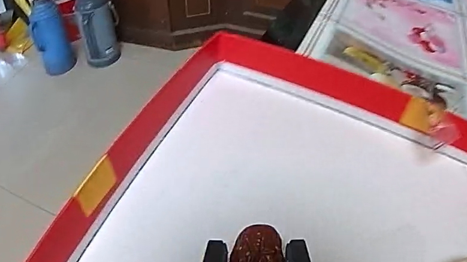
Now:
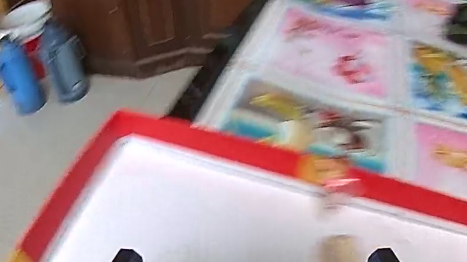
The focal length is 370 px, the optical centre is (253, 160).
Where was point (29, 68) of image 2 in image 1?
[62, 29]
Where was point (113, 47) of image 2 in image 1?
[150, 15]
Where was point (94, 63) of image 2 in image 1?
[126, 30]
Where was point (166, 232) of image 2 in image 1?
[270, 158]
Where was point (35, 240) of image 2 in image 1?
[127, 150]
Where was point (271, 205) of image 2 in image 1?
[372, 144]
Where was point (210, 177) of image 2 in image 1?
[310, 111]
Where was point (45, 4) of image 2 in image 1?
out of view
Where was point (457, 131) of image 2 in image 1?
out of view
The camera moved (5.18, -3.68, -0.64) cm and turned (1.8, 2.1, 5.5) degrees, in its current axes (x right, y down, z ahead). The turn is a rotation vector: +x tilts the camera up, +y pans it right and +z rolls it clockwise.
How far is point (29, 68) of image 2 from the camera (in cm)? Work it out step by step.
Same point in image 1: (62, 29)
Lens distortion: too large to triangulate
Depth ≈ 129.7 cm
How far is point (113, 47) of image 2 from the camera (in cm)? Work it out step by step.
Same point in image 1: (150, 15)
Lens distortion: too large to triangulate
Depth ≈ 143.1 cm
